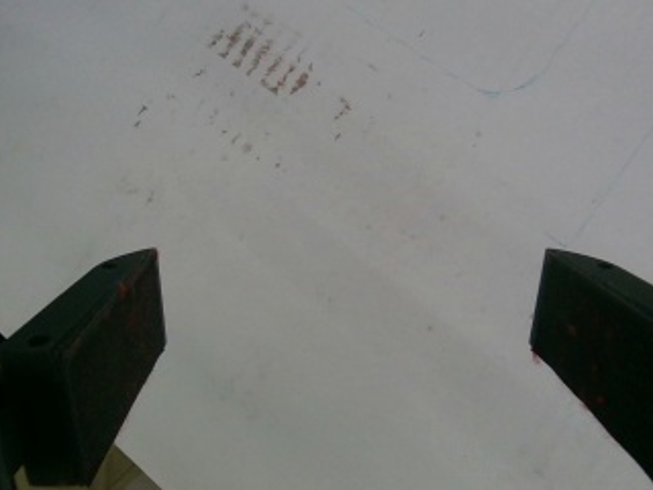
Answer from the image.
Looking at this photo, what's the depth of the surface at (647, 39)? Round it. Tell me briefly. -> Estimated at 11 inches.
At what distance from the camera does the surface at (115, 56) appear? Round it. Answer in a sentence. -> I'd say 12 inches.
From this vantage point, how far off is the surface at (380, 386)? Round it. Tell me briefly. -> 10 inches or so.
